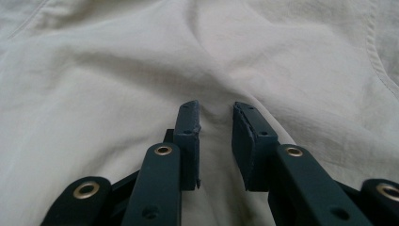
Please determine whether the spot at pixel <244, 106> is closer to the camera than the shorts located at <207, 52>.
yes

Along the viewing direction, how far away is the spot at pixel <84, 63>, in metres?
0.160

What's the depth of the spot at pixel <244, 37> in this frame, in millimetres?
177

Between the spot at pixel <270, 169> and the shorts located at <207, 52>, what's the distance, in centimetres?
11.2

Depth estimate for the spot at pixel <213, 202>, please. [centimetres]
11.0

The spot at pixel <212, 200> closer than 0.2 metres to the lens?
yes

